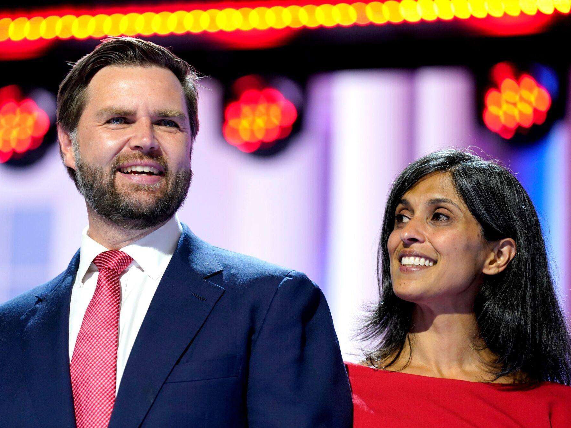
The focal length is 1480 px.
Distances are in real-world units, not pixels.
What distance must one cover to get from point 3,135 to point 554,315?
3.42 m

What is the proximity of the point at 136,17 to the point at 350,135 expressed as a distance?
1.03 metres

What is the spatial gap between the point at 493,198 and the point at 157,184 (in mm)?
1046

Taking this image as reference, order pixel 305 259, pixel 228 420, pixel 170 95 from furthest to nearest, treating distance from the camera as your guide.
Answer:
pixel 305 259 → pixel 170 95 → pixel 228 420

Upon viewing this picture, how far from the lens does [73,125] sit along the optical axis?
375 centimetres

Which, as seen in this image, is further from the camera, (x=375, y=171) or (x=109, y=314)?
(x=375, y=171)

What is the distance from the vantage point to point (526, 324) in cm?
408

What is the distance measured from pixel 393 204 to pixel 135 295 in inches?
44.2

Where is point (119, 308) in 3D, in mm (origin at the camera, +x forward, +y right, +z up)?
(3341, -375, -212)

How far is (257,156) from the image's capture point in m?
6.38

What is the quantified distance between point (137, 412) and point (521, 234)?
149cm

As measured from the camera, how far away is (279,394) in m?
3.08

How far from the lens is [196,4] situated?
6.21 m

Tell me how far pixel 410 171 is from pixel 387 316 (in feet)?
1.46

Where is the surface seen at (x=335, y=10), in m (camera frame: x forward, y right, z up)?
(6.05, 0.20, 0.83)

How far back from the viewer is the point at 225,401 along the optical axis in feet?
10.1

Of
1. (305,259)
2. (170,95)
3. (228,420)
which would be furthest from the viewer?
(305,259)

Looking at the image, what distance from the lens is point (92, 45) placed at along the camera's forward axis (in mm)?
6357

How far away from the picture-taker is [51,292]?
364 centimetres

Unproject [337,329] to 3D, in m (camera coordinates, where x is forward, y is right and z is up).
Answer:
(5.90, 0.21, -0.46)

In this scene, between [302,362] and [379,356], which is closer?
[302,362]

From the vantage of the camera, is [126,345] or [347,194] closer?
[126,345]

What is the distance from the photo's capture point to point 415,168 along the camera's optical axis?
422 centimetres
